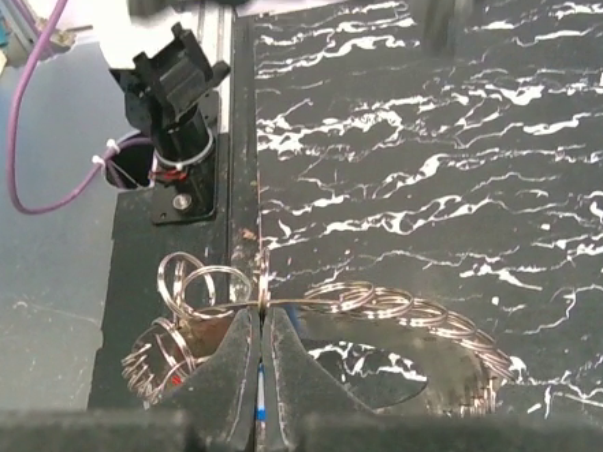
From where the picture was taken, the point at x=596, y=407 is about 39.0 cm away.
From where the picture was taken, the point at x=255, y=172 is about 57.8 cm away.
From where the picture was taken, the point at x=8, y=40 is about 79.7 cm away.
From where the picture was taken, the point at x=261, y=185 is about 56.3 cm away.
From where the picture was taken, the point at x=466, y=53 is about 63.9 cm away.
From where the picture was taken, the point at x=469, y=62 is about 63.1 cm away.
